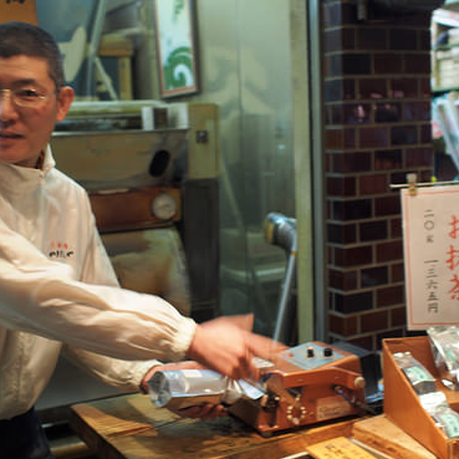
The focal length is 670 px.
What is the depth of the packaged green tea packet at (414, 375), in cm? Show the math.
Edge pixels: (401, 352), (430, 392)
Real span ≈ 12.0 cm
Apparent span = sqrt((430 - 401)^2 + (392 - 352)^2) = 49 px
Distance = focal length * real span / apparent span = 670 * 12.0 / 49 = 164.1 cm
